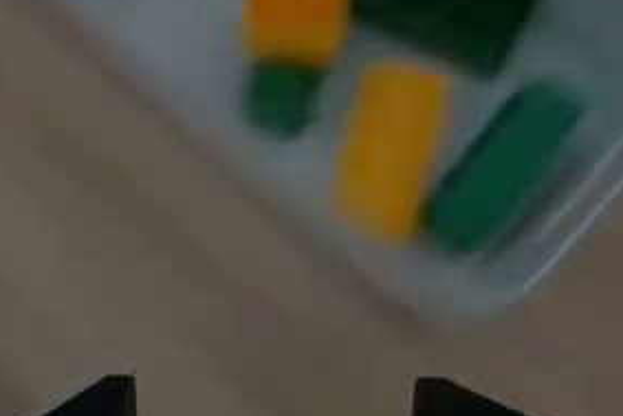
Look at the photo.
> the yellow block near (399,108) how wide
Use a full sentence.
The breadth of the yellow block near (399,108) is about 31 mm.
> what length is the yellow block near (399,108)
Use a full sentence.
From one end to the other, the yellow block near (399,108) is roughly 61 mm.
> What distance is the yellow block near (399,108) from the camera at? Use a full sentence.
In camera coordinates, the yellow block near (399,108) has a depth of 251 mm.
